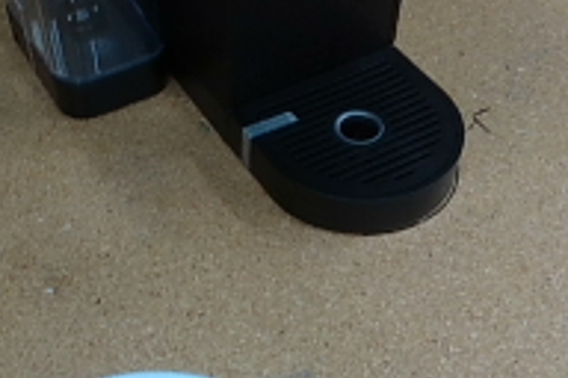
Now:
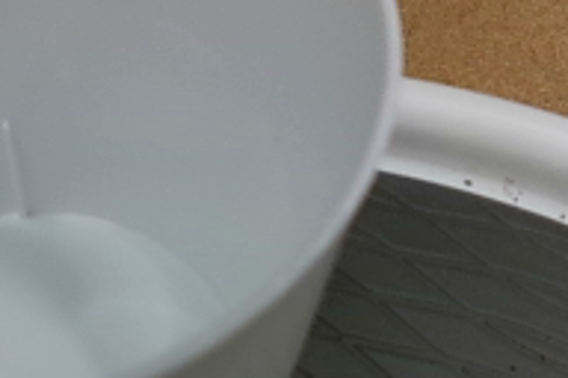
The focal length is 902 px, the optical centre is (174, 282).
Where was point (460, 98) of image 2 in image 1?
out of view
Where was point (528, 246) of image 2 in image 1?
out of view
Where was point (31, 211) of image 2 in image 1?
out of view
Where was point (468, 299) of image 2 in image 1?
out of view
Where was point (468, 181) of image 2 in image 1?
out of view
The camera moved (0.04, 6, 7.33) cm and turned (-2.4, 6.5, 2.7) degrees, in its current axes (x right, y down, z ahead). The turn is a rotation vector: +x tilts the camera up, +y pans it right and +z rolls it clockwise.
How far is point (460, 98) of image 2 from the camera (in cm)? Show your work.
Match in image 1: out of view, so can't triangulate
Depth by eye ≈ 16.1 cm
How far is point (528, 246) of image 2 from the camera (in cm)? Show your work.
Match in image 1: out of view, so can't triangulate
Depth by eye ≈ 15.7 cm
